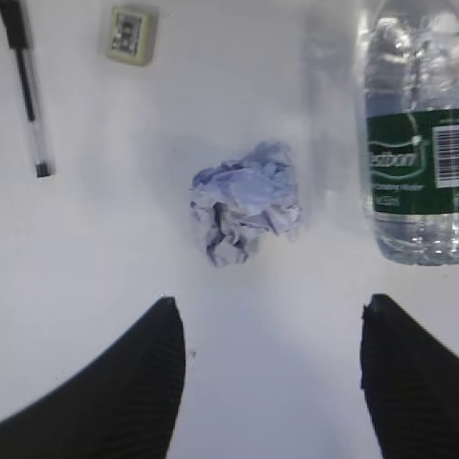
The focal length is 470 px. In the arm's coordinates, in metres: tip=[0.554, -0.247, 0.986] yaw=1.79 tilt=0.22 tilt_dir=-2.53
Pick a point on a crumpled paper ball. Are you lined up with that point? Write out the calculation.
Crumpled paper ball: at (245, 201)
Spot straight below the gripper: (286, 203)
Gap right in the image ≈ -0.020 m
Gap up in the image ≈ 0.005 m
Image right, in the arm's axes = (cos(yaw), sin(yaw)) = (cos(1.79), sin(1.79)) = (-0.217, 0.976)
Image up, in the arm's axes = (-sin(yaw), cos(yaw)) = (-0.976, -0.217)
Move = gap right × image right + gap up × image up = -0.020 × (-0.217, 0.976) + 0.005 × (-0.976, -0.217) = (-0.001, -0.021) m
Goal = tip + move = (0.554, -0.247) + (-0.001, -0.021) = (0.553, -0.268) m
Distance to move = √((-0.001)² + (-0.021)²) = 0.021 m
Lined up (within 0.02 m)? 0.021 ≥ 0.02, so no
